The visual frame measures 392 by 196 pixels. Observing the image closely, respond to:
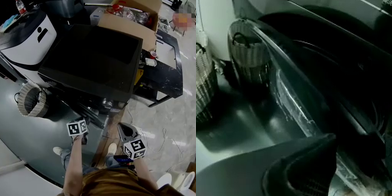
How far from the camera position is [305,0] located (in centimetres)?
14.6

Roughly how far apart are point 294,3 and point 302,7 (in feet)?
0.051

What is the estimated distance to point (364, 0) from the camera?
0.315 ft

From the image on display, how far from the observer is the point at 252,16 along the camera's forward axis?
0.240m

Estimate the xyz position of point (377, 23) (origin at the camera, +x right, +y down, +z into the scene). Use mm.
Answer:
(87, -85, 104)

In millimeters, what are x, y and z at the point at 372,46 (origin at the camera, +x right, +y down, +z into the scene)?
(93, -64, 127)

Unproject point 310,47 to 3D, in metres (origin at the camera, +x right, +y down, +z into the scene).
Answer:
(0.022, -0.078, 0.192)

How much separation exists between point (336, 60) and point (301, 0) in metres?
0.099

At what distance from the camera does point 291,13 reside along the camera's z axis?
176 millimetres

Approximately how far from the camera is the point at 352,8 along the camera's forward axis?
0.366ft

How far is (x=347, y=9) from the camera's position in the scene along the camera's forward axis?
0.117m

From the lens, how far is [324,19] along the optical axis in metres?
0.147

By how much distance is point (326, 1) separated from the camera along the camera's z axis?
128mm

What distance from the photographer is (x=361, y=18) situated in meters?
0.113
